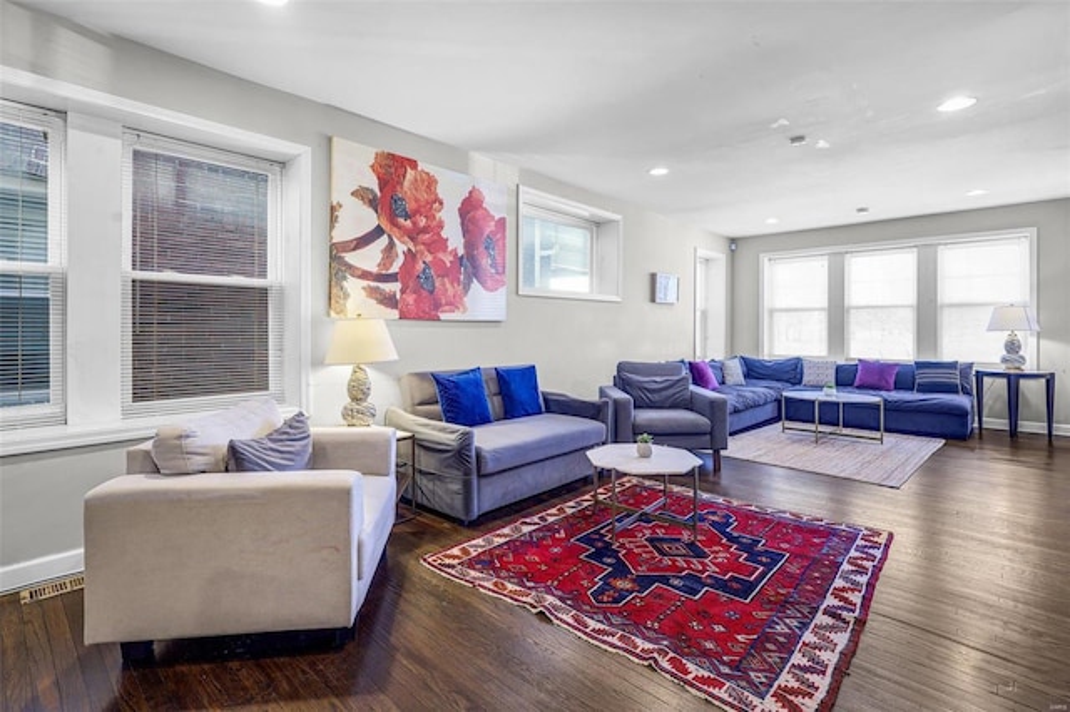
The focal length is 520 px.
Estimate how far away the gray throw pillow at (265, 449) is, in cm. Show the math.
Edges: (228, 444), (312, 444)
Physical span ≈ 35.0 cm
Span in pixels = 312 − 228 = 84 px
Distance = focal length × physical span / span in pixels = 520 × 35.0 / 84 = 216.7 cm
